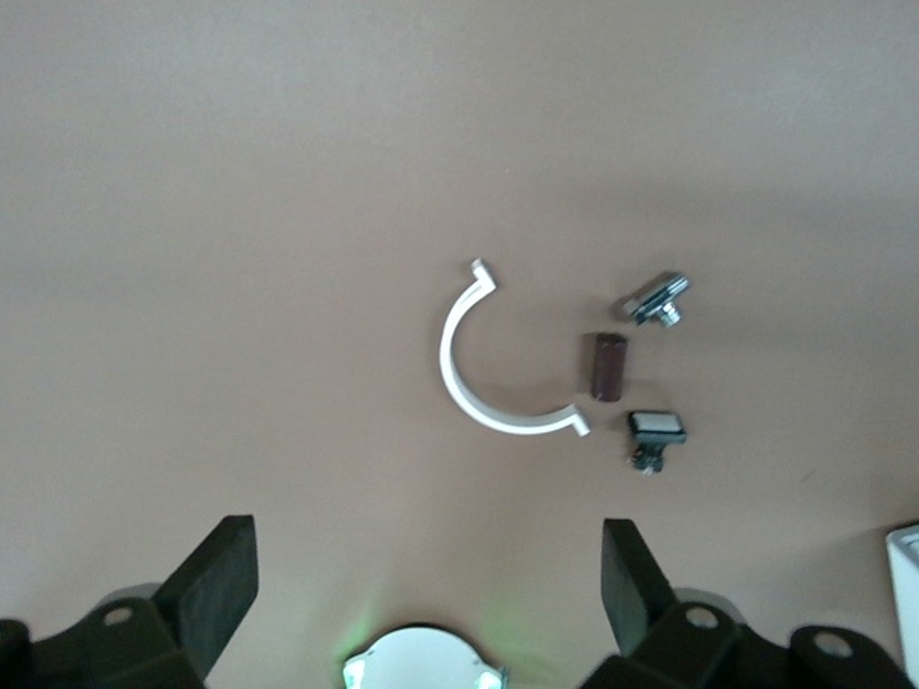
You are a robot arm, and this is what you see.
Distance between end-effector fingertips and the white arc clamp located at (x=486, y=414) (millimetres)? 418
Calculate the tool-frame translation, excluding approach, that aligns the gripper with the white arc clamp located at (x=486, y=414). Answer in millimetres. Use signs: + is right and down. (30, 58)
